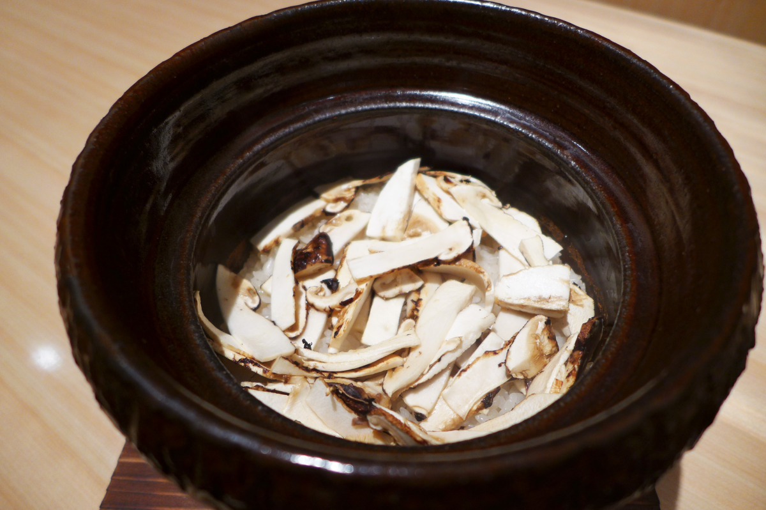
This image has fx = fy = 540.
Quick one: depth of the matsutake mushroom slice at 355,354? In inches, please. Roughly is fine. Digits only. 8
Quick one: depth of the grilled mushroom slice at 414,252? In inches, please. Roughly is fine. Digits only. 9
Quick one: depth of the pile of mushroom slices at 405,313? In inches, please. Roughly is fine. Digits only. 9
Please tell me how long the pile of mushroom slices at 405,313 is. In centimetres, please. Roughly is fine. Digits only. 17
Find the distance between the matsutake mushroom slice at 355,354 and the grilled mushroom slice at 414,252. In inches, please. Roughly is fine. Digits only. 2
